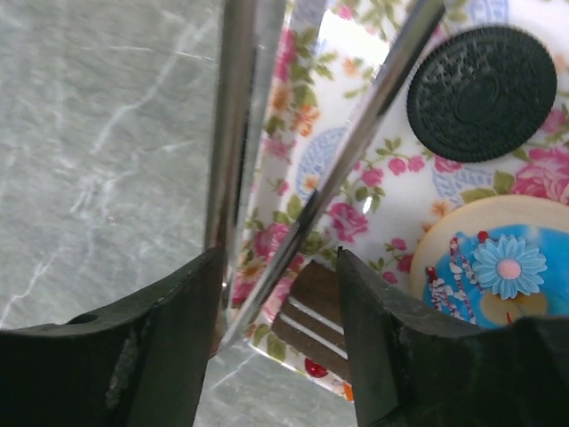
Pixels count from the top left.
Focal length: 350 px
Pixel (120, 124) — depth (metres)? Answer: 0.209 metres
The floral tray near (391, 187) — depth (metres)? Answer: 0.152 metres
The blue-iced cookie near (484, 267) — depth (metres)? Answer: 0.112 metres
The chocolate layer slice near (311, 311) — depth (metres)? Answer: 0.158 metres
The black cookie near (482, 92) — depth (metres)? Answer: 0.118 metres
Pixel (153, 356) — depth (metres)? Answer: 0.075 metres
